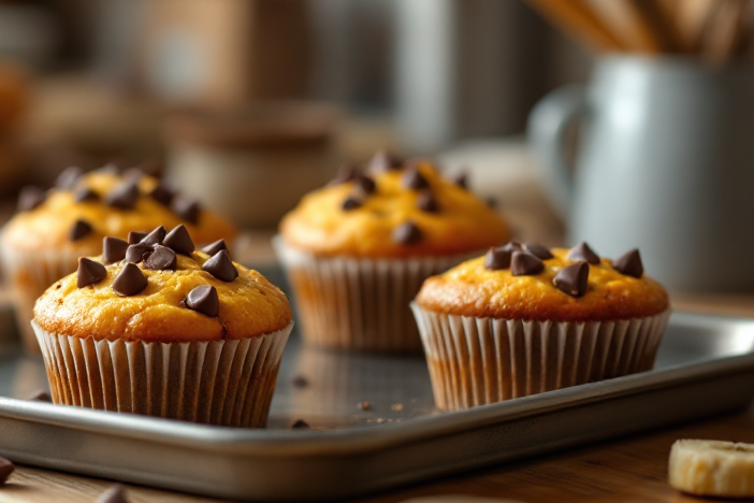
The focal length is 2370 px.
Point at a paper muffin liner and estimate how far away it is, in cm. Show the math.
Pixel: (531, 355)
Opposite edges: (426, 362), (658, 344)
Size in the image = √((658 − 426)² + (362 − 344)²) = 233 px
True size ≈ 6.7 cm
Depth = focal length × true size ÷ size in the image = 2370 × 6.7 ÷ 233 = 68.2 cm
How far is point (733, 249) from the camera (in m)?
0.849
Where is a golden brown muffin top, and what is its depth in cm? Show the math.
Pixel: (545, 287)
Opposite edges: (422, 287), (665, 289)
Size in the image = √((665 − 422)² + (289 − 287)²) = 243 px
True size ≈ 6.9 cm
Depth = focal length × true size ÷ size in the image = 2370 × 6.9 ÷ 243 = 67.3 cm
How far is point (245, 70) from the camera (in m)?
1.361
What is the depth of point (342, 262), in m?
0.773
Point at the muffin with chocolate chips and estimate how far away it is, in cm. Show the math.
Pixel: (538, 324)
Opposite edges: (423, 339), (669, 302)
Size in the image = √((669 − 423)² + (339 − 302)²) = 249 px
True size ≈ 7.1 cm
Depth = focal length × true size ÷ size in the image = 2370 × 7.1 ÷ 249 = 67.6 cm
